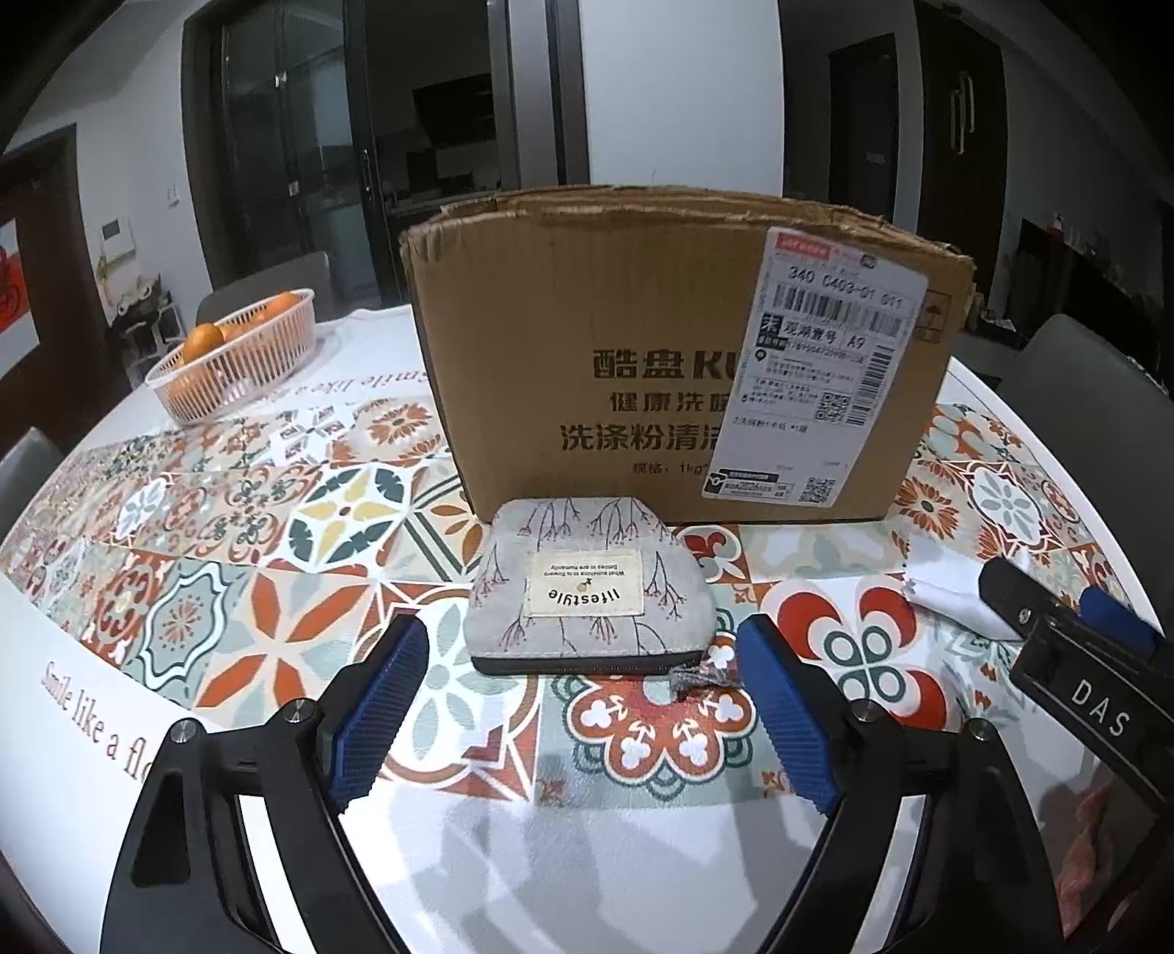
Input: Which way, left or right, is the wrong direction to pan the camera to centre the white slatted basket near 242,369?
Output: right
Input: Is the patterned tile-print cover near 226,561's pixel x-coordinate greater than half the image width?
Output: no
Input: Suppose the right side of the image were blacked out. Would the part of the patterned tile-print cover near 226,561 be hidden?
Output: no
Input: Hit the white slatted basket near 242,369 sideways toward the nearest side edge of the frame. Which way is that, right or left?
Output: left
